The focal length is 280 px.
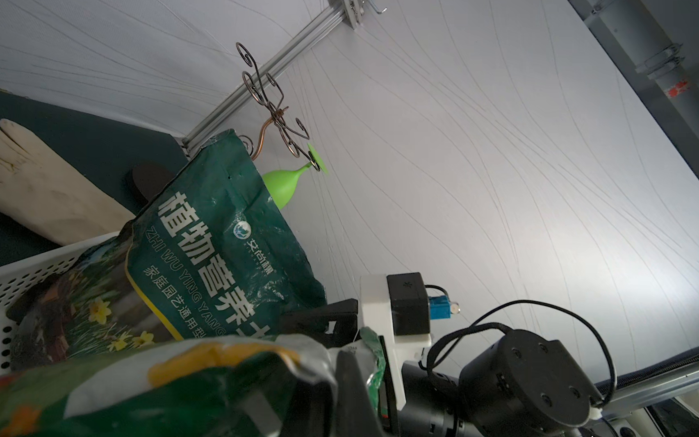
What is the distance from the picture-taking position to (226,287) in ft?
0.886

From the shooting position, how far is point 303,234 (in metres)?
0.741

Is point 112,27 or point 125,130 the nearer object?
point 112,27

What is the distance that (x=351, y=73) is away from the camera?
700 millimetres

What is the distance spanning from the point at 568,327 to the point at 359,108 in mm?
663

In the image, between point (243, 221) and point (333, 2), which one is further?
point (333, 2)

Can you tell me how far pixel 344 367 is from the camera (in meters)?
0.083

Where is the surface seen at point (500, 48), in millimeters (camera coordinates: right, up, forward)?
(333, 356, 629)

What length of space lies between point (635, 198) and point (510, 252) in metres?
0.253

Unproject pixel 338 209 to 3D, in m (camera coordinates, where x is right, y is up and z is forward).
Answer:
(-0.033, 0.023, 0.720)

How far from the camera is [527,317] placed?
0.648 metres

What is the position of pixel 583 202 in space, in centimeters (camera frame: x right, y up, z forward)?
(49.4, 3.2, 61.8)

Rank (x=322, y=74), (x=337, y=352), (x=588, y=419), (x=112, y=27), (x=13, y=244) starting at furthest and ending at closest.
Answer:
(x=322, y=74) > (x=112, y=27) > (x=13, y=244) > (x=588, y=419) > (x=337, y=352)

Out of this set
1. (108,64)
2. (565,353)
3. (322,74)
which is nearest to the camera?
(565,353)

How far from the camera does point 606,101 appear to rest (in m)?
0.600

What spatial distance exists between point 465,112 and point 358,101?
0.256m

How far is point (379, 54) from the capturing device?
684mm

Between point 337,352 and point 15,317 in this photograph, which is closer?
point 337,352

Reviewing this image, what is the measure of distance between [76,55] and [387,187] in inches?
25.37

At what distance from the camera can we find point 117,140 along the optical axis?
21.57 inches

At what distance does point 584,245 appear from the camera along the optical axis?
0.622 meters

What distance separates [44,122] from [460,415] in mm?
705

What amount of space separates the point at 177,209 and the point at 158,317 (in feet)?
0.332
